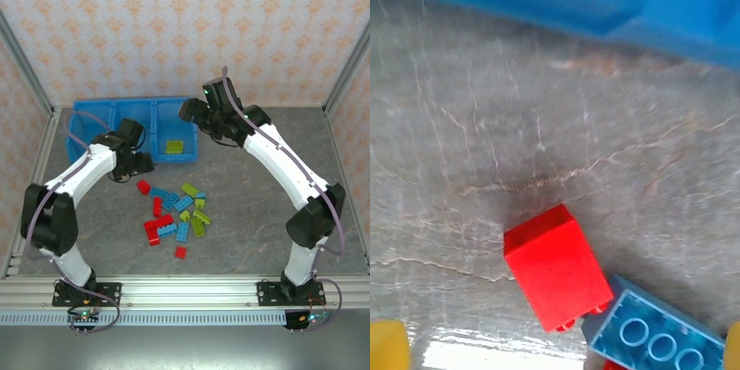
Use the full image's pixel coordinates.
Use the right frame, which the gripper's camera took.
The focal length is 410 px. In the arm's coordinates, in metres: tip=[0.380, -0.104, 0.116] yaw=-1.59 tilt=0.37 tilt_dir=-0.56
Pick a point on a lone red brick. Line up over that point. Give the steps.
Lone red brick: pixel (557, 266)
Where the gripper would land: (534, 256)
Gap right in the picture ≈ 0.009 m
Gap up in the picture ≈ -0.005 m
Picture right, in the arm's axes = (cos(yaw), sin(yaw)) = (cos(-1.59), sin(-1.59)) = (-0.019, -1.000)
Picture up, in the arm's axes = (-sin(yaw), cos(yaw)) = (1.000, -0.019)
Move = gap right * picture right + gap up * picture up = 0.009 * (-0.019, -1.000) + (-0.005) * (1.000, -0.019) = (-0.005, -0.009) m
New position = tip + move = (0.380, -0.104) + (-0.005, -0.009) = (0.375, -0.113) m
Length of the move = sqrt((-0.005)^2 + (-0.009)^2) = 0.010 m
Lined up to begin with (within 0.02 m)? 0.010 < 0.02, so yes
